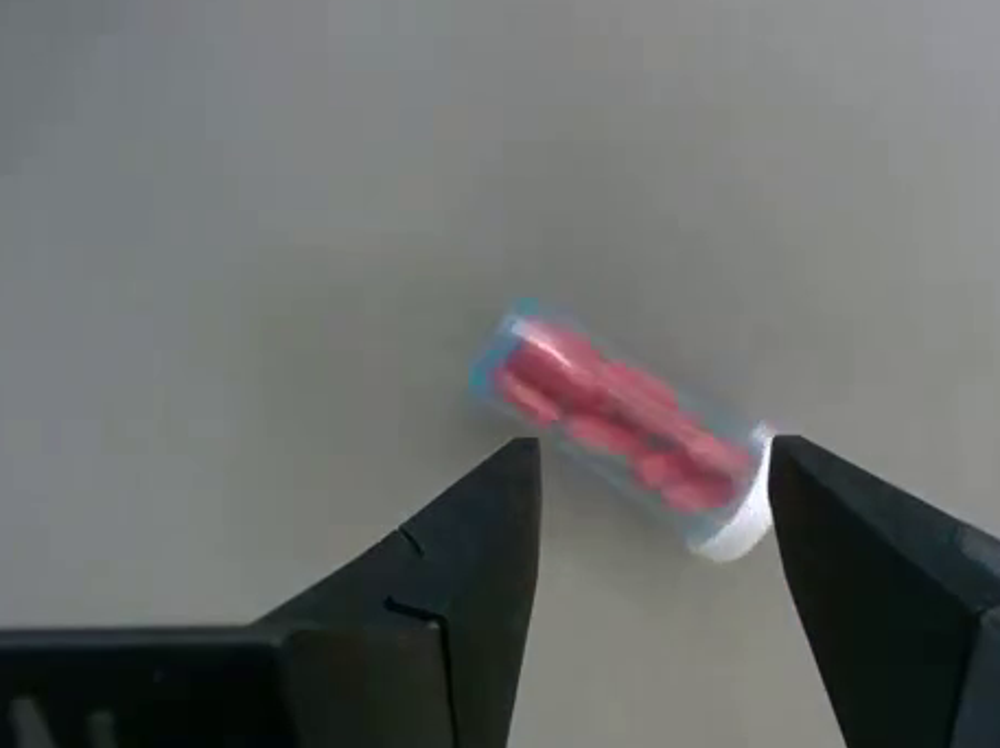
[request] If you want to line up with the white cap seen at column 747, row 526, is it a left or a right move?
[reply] Right, judging by the image.
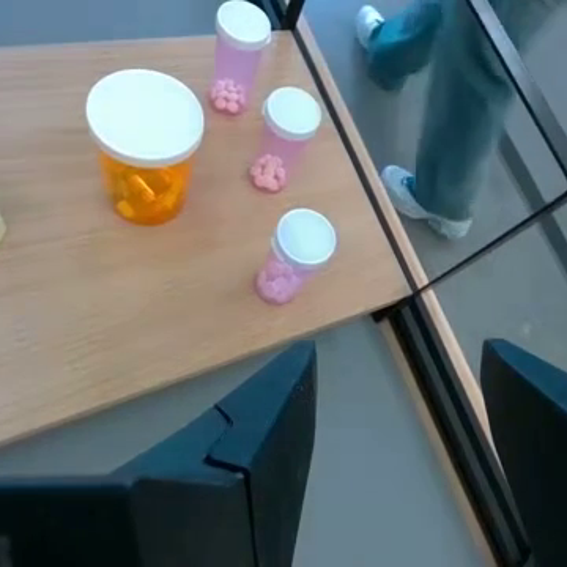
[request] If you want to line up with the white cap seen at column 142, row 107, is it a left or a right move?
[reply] Left, judging by the image.
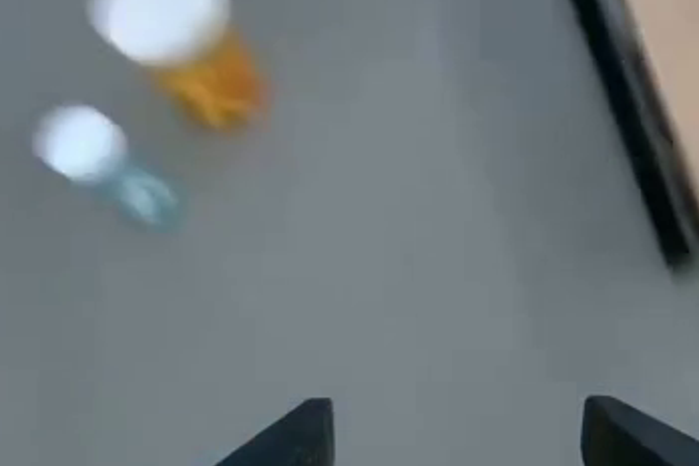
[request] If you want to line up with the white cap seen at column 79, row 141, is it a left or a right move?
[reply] Left, judging by the image.
